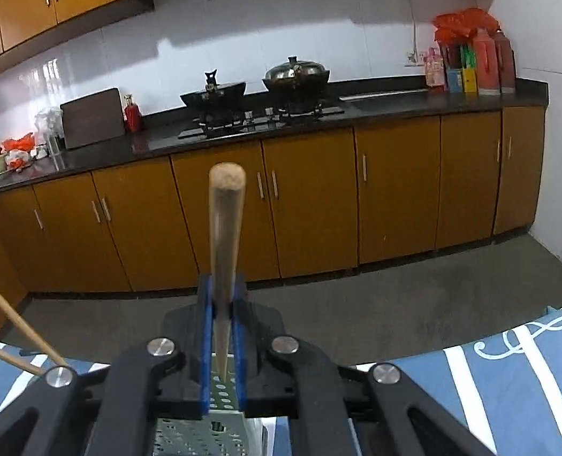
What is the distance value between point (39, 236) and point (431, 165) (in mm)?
1946

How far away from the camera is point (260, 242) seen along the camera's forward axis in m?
1.469

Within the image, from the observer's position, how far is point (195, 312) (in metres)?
0.097

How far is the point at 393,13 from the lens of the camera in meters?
1.521

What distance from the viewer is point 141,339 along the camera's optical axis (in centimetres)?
133.3

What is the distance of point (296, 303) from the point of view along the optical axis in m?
1.468

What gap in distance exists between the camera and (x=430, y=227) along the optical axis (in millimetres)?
1494

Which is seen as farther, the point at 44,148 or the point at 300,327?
the point at 44,148

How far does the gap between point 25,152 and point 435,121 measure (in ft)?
7.610

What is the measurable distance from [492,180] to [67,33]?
2382 mm

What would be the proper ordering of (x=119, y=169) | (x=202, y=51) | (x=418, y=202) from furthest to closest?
(x=202, y=51) → (x=418, y=202) → (x=119, y=169)

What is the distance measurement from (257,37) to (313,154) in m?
0.804

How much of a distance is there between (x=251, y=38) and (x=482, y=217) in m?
1.543

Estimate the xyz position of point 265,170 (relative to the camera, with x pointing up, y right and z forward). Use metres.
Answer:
(0.232, -0.060, 1.314)

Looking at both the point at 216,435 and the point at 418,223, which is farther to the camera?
the point at 418,223

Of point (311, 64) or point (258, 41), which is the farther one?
point (258, 41)

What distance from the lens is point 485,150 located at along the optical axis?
4.357 ft

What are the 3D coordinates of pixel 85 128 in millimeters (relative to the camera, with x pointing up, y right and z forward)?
(584, -1138, 1631)

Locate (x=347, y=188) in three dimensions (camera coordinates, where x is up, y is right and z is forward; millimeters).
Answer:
(163, 285, 1373)

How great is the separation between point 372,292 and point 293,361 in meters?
1.476

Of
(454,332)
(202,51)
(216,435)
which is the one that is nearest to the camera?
(216,435)

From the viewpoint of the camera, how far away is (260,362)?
0.080 m

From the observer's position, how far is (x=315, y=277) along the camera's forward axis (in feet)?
5.293
